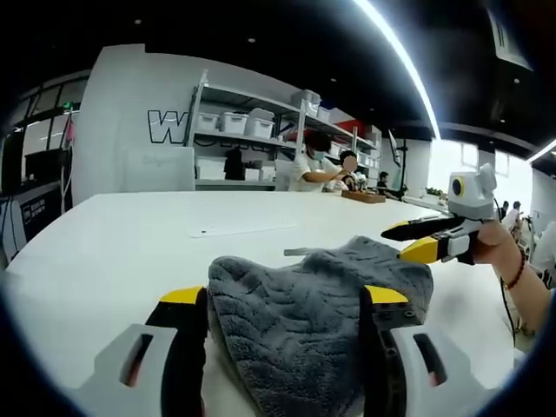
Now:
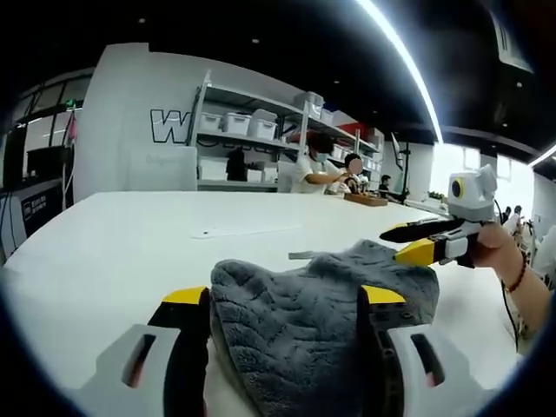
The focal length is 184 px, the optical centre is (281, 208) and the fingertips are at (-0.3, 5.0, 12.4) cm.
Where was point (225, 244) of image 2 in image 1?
[223, 243]
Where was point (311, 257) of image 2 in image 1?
[305, 253]
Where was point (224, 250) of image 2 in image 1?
[221, 248]
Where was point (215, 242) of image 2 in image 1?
[212, 241]
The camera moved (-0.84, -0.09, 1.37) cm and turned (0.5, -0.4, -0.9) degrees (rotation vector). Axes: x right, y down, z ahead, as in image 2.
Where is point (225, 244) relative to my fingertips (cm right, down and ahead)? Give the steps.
In image 1: (223, 243)
Lens distortion: small
Without the rotation = (223, 243) rotated by (-0.5, 0.4, 0.9) degrees = (224, 244)
Disparity in x = 224 - 225 = -1 px, too small to triangulate
Depth by eye ≈ 33.0 cm
Right of the camera ≈ -10.5 cm
Down from the camera ≈ 6.8 cm
From the fingertips = (right, down, depth) - fingertips = (-10.5, 6.8, 33.0) - (-0.3, 5.0, 12.4) = (-10.2, 1.8, 20.6) cm
Between the fingers? no
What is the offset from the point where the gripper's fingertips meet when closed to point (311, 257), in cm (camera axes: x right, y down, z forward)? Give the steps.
In image 1: (305, 253)
Lens distortion: small
Without the rotation = (305, 253) rotated by (-0.5, 0.4, 0.9) degrees = (306, 255)
Disparity in x = 306 - 311 = -5 px, too small to triangulate
Depth by eye ≈ 32.4 cm
Right of the camera ≈ 5.4 cm
Down from the camera ≈ 9.0 cm
From the fingertips = (right, down, depth) - fingertips = (5.4, 9.0, 32.4) - (-0.3, 5.0, 12.4) = (5.7, 4.0, 20.0) cm
Between the fingers? no
